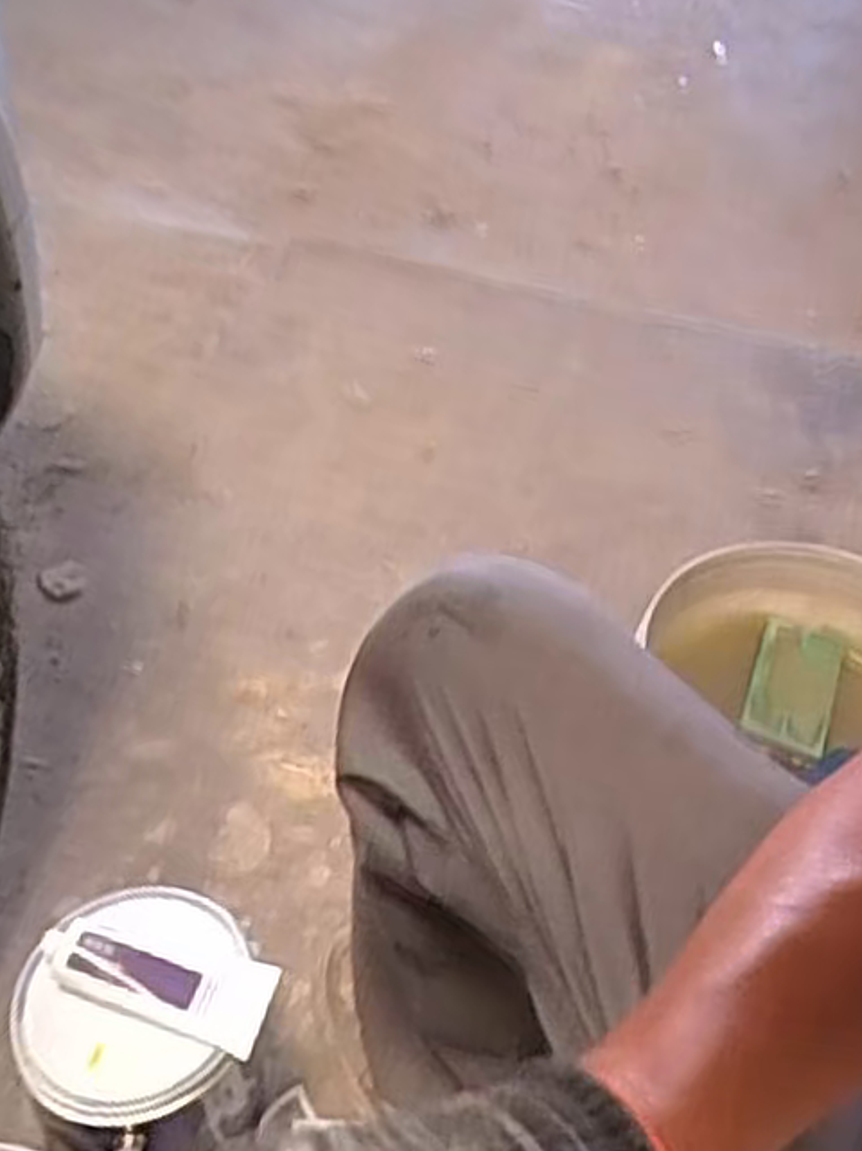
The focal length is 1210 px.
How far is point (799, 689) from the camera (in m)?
0.941
